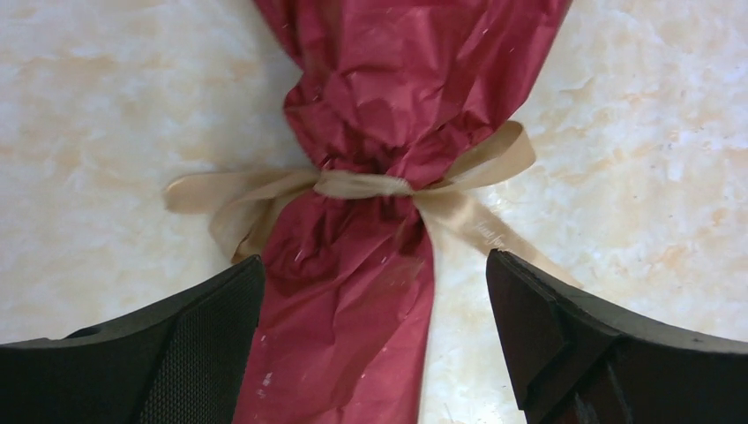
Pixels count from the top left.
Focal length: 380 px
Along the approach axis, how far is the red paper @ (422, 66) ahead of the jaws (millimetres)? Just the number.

87

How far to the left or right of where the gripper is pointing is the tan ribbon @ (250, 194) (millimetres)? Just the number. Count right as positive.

-83

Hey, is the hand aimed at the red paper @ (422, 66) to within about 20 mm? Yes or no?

No.

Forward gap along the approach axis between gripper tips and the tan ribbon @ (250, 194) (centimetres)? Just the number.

8

